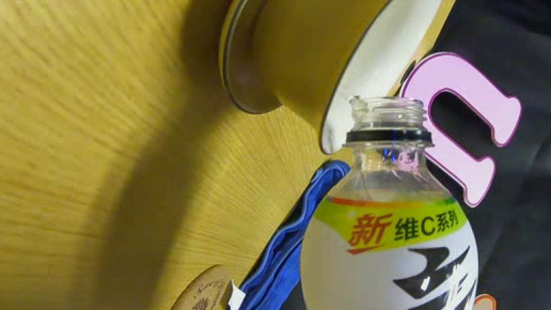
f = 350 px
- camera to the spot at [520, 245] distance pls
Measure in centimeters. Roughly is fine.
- Around 48 cm
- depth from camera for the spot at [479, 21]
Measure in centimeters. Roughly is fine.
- Around 65 cm
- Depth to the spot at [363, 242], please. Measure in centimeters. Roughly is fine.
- Around 8 cm
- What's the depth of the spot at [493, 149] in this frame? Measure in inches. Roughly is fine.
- Around 23 in
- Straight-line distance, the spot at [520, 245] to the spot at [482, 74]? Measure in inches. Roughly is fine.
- Around 16 in
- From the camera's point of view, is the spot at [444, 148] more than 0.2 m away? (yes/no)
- Yes
